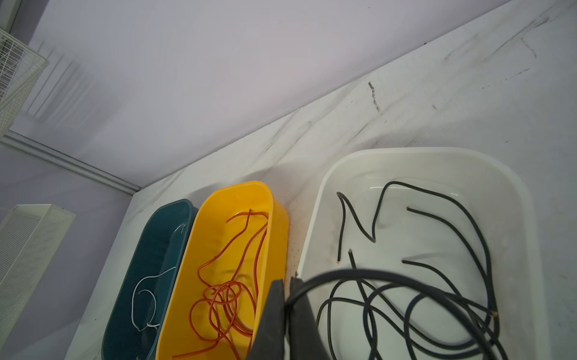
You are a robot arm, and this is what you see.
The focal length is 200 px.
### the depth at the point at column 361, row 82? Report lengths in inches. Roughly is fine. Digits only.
14

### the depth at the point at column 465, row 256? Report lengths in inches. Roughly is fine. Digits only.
7

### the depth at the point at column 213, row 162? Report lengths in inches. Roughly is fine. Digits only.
21

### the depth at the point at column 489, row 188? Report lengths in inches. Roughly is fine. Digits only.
7

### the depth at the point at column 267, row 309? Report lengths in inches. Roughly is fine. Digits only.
3

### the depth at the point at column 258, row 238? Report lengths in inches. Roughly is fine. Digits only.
13

